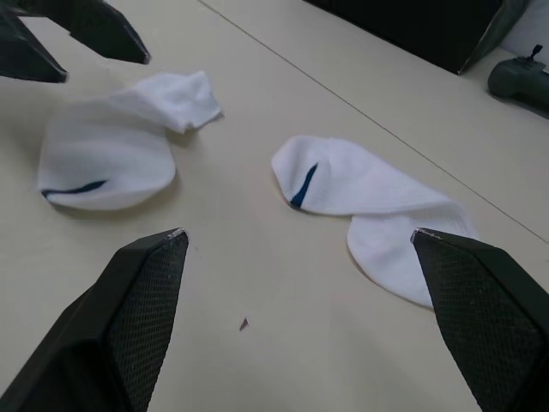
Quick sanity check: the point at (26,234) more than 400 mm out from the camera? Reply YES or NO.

NO

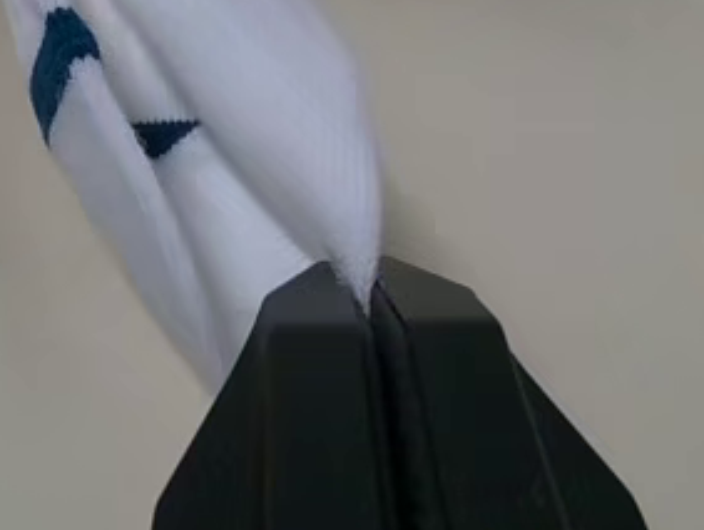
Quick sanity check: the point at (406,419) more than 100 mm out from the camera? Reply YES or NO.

NO

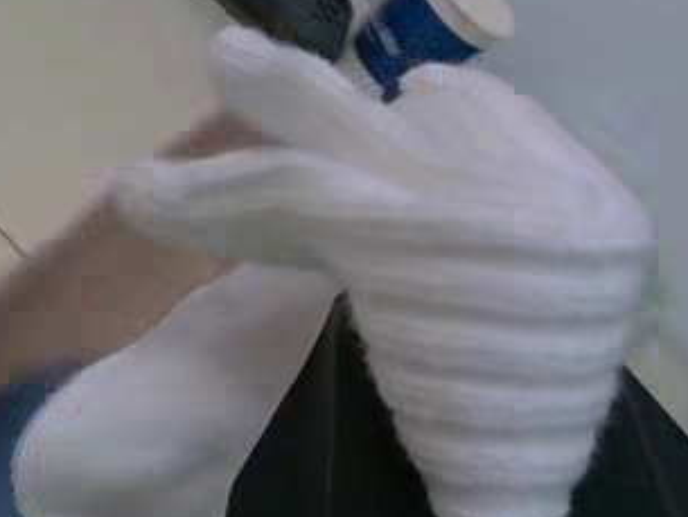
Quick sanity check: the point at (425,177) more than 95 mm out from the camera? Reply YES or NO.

NO

